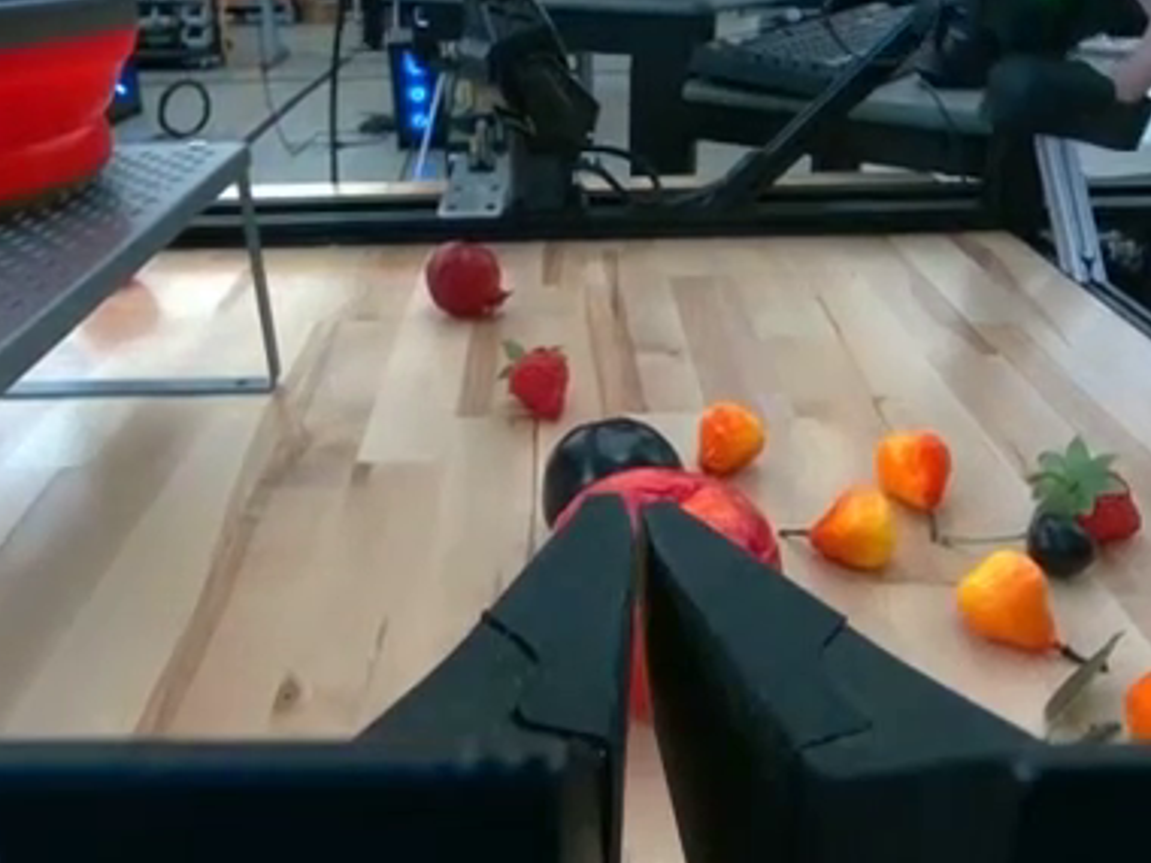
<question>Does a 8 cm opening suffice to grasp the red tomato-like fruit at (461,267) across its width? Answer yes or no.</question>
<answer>yes</answer>
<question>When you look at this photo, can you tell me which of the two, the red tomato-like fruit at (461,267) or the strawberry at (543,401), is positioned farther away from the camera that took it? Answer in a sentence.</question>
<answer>Comparing the strawberry at (543,401) and the red tomato-like fruit at (461,267), the more distant object is the red tomato-like fruit.</answer>
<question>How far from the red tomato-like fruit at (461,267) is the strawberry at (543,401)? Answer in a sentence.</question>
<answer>A straight line from the strawberry at (543,401) to the red tomato-like fruit at (461,267) would be 14.6 cm long.</answer>
